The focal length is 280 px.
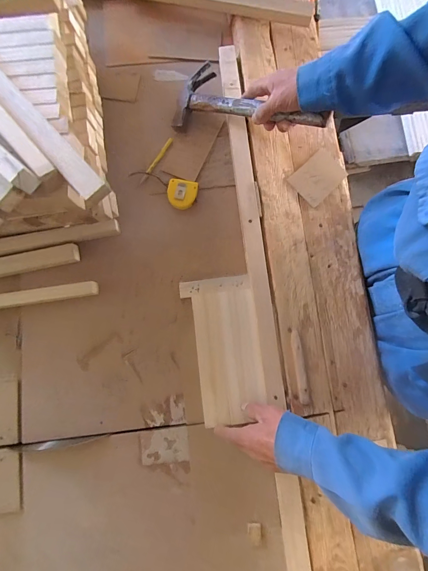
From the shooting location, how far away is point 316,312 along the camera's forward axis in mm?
499

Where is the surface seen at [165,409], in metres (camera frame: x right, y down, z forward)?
(-0.086, 0.220, 0.499)

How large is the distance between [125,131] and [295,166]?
34.5cm

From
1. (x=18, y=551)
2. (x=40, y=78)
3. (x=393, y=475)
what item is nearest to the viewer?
(x=393, y=475)

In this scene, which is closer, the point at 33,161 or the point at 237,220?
the point at 33,161

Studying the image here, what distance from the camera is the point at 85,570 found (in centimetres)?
47.0

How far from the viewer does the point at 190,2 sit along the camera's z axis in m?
0.542

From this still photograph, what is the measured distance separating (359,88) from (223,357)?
0.434 m

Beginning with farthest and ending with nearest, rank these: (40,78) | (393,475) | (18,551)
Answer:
(18,551) > (40,78) > (393,475)

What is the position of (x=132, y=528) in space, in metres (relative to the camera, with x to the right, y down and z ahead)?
(-0.140, 0.419, 0.486)

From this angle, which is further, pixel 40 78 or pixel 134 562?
pixel 134 562

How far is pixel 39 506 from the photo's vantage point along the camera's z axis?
1.565ft

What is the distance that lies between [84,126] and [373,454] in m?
0.585

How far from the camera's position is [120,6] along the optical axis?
55.1 cm

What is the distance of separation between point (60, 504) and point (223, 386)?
1.146 ft

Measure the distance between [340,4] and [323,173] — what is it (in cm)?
138.9

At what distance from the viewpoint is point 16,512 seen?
47.0cm

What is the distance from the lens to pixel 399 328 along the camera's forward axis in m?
0.430

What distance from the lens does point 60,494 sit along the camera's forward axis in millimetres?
488

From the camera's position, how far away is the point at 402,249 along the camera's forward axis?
304mm

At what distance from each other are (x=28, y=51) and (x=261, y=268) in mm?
443

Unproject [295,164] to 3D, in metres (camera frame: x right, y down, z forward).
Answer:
(0.153, -0.229, 0.532)
